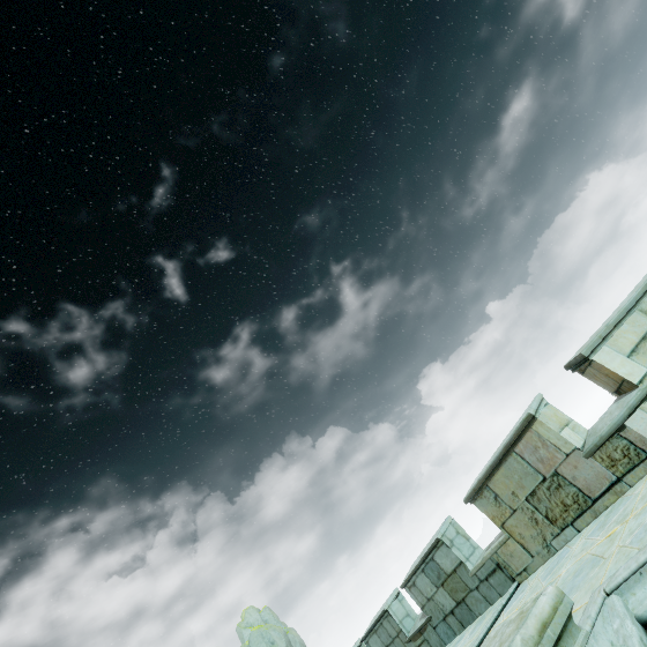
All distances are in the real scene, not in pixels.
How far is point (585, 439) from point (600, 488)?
646 mm

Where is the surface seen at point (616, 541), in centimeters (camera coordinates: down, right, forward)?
(217, 292, 341)

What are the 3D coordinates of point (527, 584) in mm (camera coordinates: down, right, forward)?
(4136, 3240, 5469)

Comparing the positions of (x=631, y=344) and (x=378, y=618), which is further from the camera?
(x=378, y=618)

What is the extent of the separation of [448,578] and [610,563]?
5.03 meters

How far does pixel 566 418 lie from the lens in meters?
5.33

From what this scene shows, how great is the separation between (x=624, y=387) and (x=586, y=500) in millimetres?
1673

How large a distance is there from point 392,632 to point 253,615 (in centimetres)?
4781

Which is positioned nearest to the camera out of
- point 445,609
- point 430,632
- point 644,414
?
point 644,414

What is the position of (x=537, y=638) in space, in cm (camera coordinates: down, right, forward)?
(194, 132, 210)

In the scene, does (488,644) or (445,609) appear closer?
(488,644)

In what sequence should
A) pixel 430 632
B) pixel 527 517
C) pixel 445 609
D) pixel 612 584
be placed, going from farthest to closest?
pixel 430 632 > pixel 445 609 > pixel 527 517 > pixel 612 584

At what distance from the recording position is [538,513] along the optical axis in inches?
214

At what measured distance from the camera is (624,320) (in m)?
5.16

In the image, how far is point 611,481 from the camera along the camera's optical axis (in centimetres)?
459

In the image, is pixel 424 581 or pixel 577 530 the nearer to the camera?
pixel 577 530

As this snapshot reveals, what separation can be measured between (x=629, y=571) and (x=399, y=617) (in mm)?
8693

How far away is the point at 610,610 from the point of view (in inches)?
93.1

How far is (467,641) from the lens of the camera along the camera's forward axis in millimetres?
5843

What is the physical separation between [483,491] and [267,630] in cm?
4931

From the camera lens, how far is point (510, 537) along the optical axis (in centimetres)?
589

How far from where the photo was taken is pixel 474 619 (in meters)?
6.80

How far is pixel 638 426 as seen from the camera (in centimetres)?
434
